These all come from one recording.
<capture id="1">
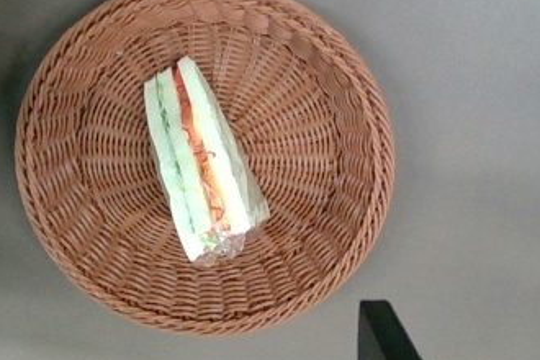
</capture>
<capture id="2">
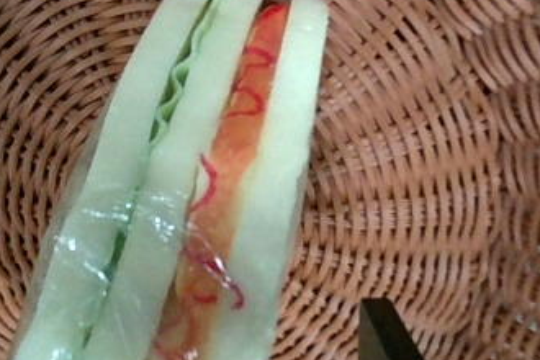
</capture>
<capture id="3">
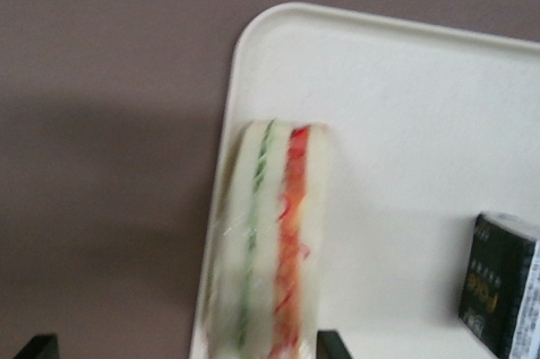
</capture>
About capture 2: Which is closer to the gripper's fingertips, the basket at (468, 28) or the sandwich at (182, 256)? sandwich
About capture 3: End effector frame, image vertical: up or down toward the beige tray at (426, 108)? up
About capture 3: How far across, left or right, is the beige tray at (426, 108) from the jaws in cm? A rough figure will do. 12 right
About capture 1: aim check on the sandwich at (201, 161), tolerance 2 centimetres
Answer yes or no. no
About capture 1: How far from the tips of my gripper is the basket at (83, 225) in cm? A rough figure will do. 40
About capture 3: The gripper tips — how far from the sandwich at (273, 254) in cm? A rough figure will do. 7
